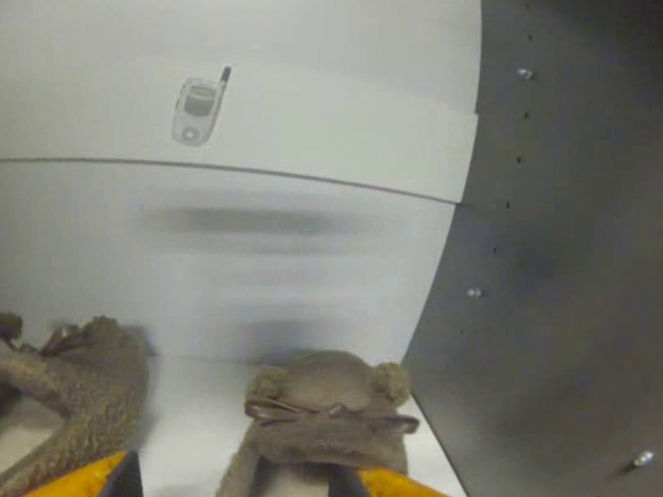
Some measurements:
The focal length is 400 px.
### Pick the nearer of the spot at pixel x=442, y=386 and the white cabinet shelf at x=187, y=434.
The white cabinet shelf at x=187, y=434

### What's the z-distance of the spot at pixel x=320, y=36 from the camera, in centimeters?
21.8 cm

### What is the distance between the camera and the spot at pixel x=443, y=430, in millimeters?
224 mm

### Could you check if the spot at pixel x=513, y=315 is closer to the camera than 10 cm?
No

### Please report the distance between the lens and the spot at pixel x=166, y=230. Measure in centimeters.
23.9 cm

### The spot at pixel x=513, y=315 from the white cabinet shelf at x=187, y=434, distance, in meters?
0.195 m

